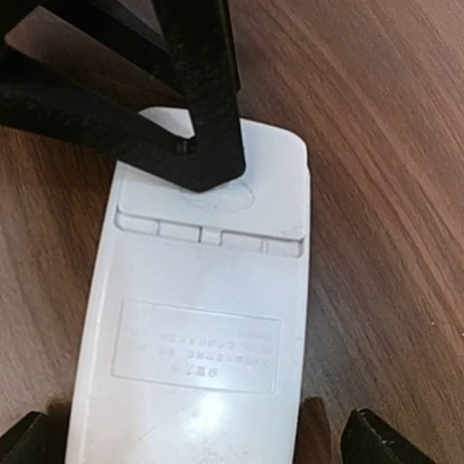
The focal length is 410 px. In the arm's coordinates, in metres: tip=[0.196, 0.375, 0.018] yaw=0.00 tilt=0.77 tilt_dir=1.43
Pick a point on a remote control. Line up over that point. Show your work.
Remote control: at (193, 343)
Going straight down, the gripper lands at: (199, 439)
Error right in the image ~ -0.003 m
Error up in the image ~ 0.025 m
Image right, in the arm's axes = (cos(yaw), sin(yaw)) = (cos(0.00), sin(0.00)) = (1.000, 0.000)
Image up, in the arm's axes = (-sin(yaw), cos(yaw)) = (0.000, 1.000)
Move = error right * image right + error up * image up = -0.003 * (1.000, 0.000) + 0.025 * (0.000, 1.000) = (-0.003, 0.025) m
Goal = tip + move = (0.196, 0.375) + (-0.003, 0.025) = (0.193, 0.400) m
Length of the move = sqrt((-0.003)**2 + 0.025**2) = 0.025 m
Lined up before moving (within 0.02 m)? 0.025 >= 0.02, so no
